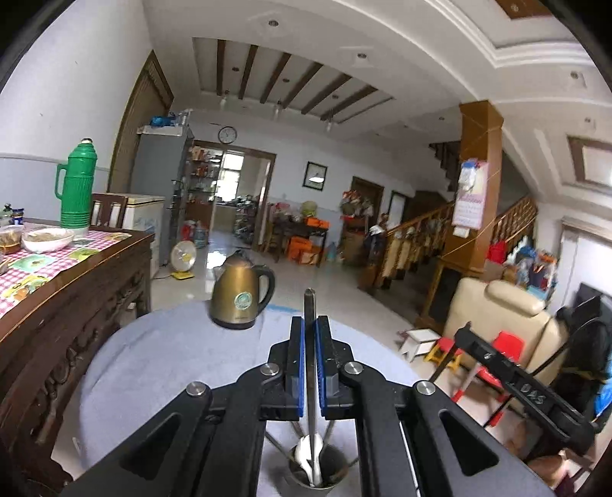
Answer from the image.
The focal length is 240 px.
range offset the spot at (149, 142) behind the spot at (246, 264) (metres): 1.46
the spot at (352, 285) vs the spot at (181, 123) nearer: spot at (181, 123)
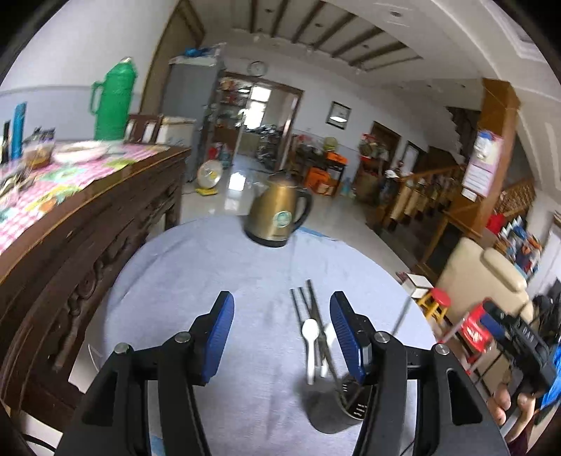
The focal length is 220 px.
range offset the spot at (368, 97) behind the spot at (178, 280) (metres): 3.47
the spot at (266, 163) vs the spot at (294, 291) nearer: spot at (294, 291)
